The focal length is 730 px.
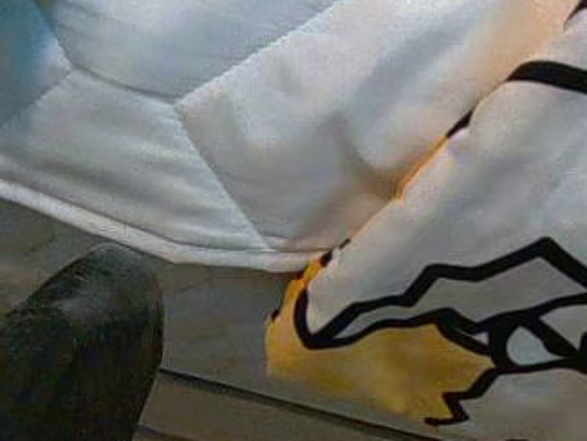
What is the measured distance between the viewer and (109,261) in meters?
0.097

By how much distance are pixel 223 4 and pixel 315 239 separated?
82 mm

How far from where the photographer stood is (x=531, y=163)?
0.197 meters

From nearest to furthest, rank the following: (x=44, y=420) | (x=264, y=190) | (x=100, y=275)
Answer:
(x=44, y=420)
(x=100, y=275)
(x=264, y=190)

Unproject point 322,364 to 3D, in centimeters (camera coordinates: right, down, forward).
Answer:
(1.1, 5.2, 26.2)

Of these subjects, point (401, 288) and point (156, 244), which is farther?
point (156, 244)

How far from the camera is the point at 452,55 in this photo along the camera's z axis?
0.210 meters

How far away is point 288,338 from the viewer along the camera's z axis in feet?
0.849

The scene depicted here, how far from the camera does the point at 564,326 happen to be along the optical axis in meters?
0.228

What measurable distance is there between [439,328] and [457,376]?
3.0cm

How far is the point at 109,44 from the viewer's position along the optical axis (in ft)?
0.754

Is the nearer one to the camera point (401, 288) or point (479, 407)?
point (401, 288)

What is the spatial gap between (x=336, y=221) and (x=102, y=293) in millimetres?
162

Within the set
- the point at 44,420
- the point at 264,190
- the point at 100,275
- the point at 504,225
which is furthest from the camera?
the point at 264,190

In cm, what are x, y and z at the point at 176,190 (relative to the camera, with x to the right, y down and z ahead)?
(-3.9, -1.0, 25.0)

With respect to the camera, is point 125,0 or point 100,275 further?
point 125,0

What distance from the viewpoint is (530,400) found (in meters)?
0.259

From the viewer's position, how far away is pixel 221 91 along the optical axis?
0.228 metres

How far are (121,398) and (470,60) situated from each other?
0.157 meters

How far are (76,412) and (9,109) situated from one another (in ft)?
0.653

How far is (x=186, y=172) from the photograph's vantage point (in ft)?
0.801

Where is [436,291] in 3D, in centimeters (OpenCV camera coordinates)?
(4.5, 2.3, 22.8)

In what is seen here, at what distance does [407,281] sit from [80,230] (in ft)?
0.458
